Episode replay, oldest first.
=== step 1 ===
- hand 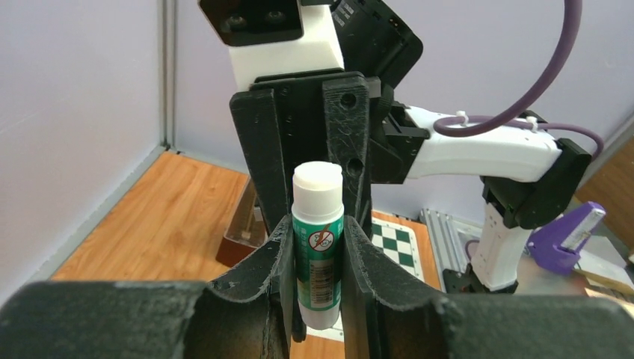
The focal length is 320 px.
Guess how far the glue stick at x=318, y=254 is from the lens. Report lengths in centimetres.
Close to 11.9 cm.
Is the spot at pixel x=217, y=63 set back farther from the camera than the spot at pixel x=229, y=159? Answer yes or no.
no
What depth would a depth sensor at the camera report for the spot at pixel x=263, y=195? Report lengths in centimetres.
Around 16.3 cm.
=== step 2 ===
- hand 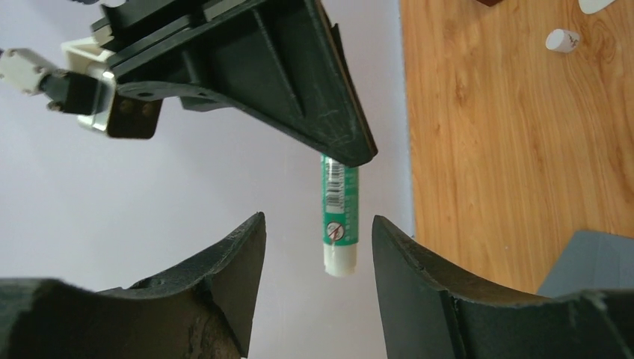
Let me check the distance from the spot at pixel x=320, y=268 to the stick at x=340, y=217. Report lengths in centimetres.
My estimate is 43.2 cm.
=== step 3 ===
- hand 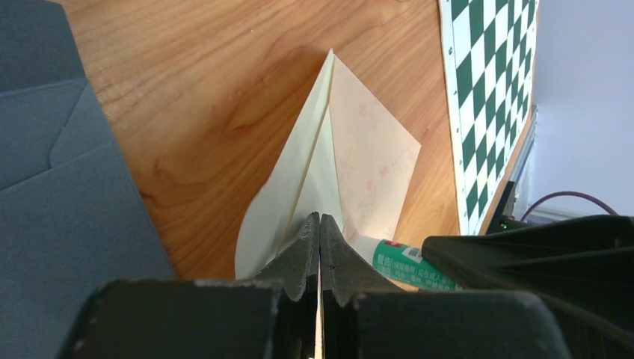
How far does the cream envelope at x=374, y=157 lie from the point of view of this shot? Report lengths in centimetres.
The cream envelope at x=374, y=157 sits about 18.6 cm away.
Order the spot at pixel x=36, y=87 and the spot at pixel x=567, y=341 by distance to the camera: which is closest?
The spot at pixel x=36, y=87 is closer to the camera.
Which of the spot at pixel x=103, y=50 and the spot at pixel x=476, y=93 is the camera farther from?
The more distant is the spot at pixel x=476, y=93.
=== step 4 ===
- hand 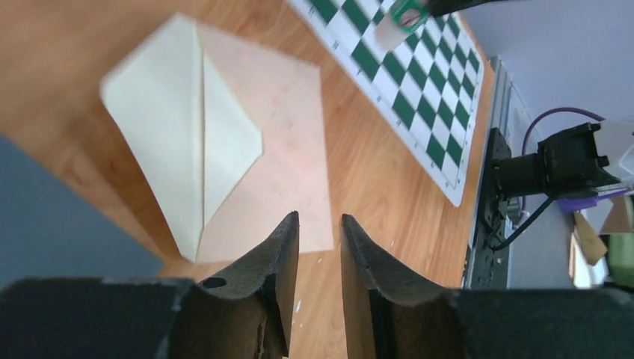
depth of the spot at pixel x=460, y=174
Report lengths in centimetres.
I'd estimate 44.6 cm.
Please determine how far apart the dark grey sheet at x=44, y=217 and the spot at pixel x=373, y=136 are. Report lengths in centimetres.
About 26.6 cm.
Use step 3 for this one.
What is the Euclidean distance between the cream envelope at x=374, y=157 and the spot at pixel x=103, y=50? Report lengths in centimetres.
About 13.7 cm.
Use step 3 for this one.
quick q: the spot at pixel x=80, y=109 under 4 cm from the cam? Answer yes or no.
no
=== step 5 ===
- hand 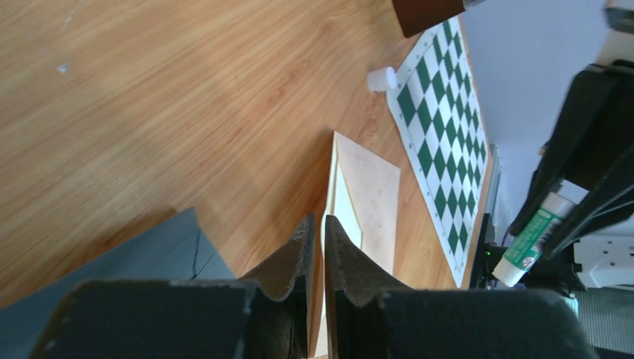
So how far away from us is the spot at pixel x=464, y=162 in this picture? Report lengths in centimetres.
Its depth is about 53.3 cm.
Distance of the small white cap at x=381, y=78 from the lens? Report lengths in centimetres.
28.2 cm, roughly.
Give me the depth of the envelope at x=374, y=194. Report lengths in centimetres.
The camera is 29.3 cm from the envelope at x=374, y=194.
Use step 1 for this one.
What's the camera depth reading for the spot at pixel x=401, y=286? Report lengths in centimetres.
Roughly 7.3 cm.
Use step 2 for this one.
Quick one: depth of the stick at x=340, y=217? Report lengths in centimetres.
Depth: 16.0 cm.
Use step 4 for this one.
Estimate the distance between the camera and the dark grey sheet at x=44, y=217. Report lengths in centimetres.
Roughly 15.0 cm from the viewpoint.
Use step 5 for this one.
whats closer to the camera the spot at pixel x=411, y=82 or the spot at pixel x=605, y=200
Closer: the spot at pixel x=605, y=200
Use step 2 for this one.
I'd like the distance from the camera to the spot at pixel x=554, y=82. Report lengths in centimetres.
Around 34.3 cm.
